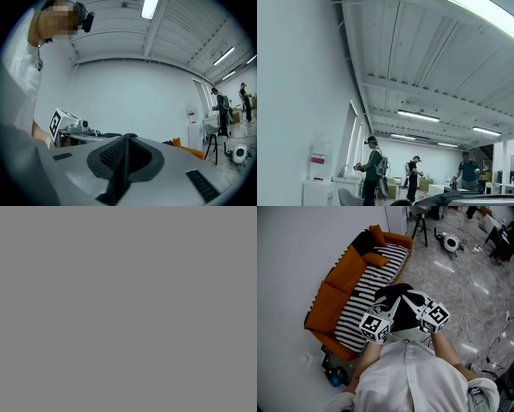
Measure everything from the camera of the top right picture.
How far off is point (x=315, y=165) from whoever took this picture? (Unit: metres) 1.512m, roughly.
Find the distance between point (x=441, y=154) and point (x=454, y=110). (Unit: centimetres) About 159.5cm apart.
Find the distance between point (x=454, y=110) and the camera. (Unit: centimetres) I'd say 348.4cm.
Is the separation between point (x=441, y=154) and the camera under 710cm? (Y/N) Y
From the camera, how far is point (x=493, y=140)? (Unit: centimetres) 343.8cm from the camera.
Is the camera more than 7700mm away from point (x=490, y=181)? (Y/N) N
